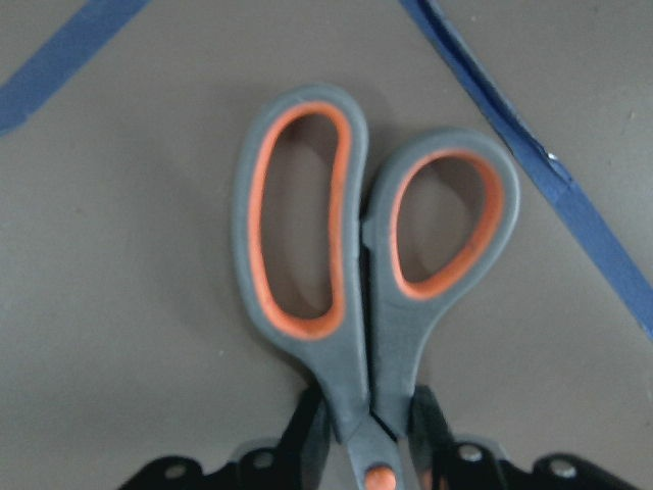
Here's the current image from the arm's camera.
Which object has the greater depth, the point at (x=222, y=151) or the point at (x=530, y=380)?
The farther one is the point at (x=530, y=380).

